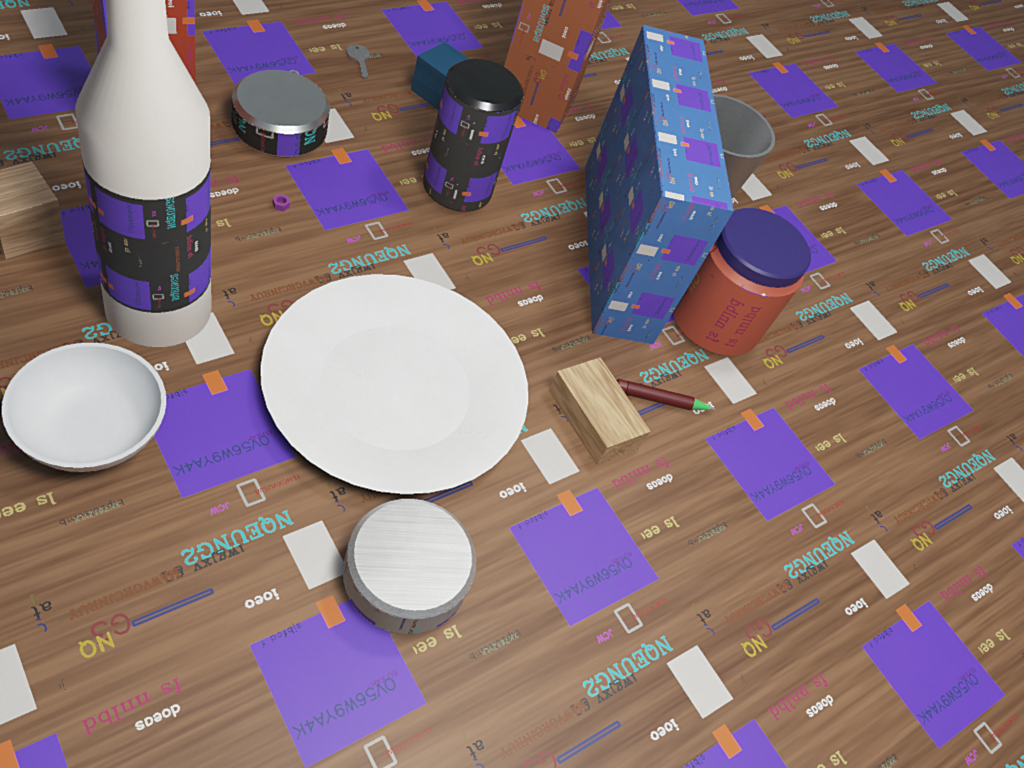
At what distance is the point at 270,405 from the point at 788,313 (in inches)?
19.43

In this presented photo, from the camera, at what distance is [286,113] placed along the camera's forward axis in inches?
32.34

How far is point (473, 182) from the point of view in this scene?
823 mm

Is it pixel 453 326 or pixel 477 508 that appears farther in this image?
pixel 453 326

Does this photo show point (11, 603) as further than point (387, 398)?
No

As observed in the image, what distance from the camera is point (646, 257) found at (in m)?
0.731

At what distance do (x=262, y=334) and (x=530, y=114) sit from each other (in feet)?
1.282

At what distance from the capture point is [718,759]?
61.5cm

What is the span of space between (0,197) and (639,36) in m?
0.528

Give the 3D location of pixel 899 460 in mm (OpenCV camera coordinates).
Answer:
(336, 66, 812)

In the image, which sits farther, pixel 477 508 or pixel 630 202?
pixel 630 202

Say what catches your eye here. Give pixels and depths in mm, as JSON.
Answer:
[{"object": "block", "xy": [598, 410], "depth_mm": 727}]

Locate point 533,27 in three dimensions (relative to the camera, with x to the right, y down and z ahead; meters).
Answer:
(0.020, -0.336, 0.880)

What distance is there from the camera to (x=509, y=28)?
1045mm

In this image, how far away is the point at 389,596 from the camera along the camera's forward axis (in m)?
0.587

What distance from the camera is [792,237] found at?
0.782 m

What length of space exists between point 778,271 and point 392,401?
32.5 cm

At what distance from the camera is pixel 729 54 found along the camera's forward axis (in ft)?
3.706
